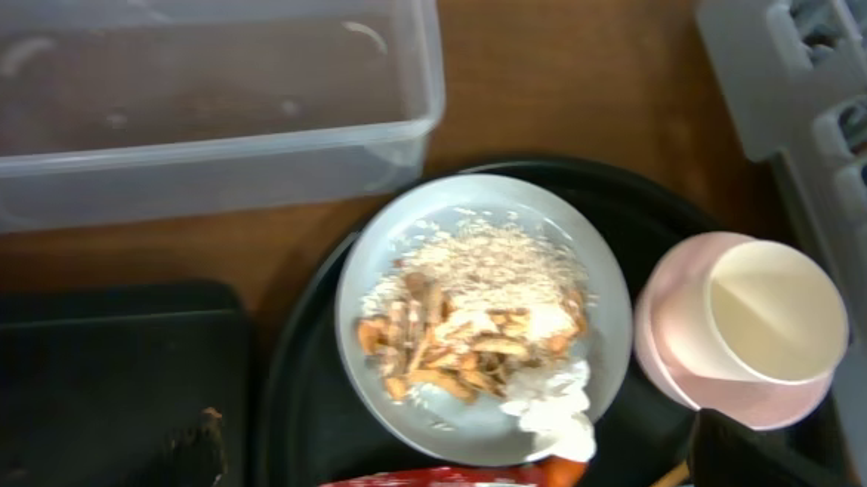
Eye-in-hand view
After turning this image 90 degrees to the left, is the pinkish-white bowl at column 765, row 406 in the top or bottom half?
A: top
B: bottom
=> A
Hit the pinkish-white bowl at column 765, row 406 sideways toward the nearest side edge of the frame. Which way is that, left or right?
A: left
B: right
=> B
